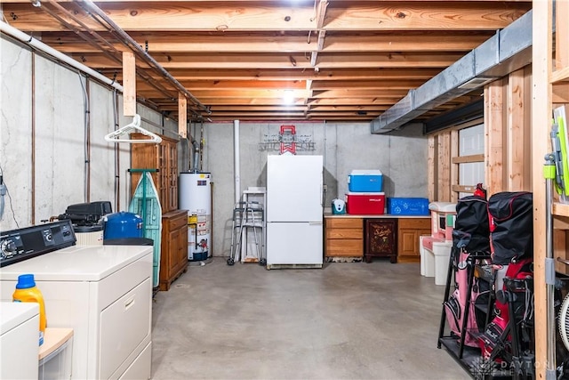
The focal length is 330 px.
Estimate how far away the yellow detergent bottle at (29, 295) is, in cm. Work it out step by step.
Opposite edges: (17, 279), (43, 339)
Actual size: about 29.6 cm
Apparent size = sqrt((43 - 17)^2 + (339 - 279)^2) = 65 px
Depth = focal length * actual size / apparent size = 330 * 29.6 / 65 = 150.3 cm
